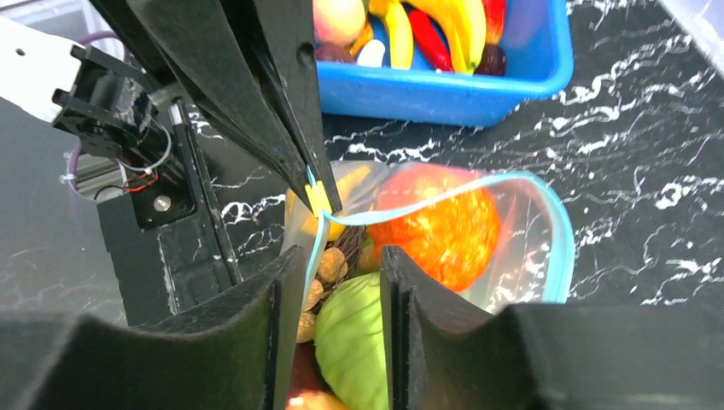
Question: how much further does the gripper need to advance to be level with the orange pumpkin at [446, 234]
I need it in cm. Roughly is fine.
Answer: Roughly 4 cm.

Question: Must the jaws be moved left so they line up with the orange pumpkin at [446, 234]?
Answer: no

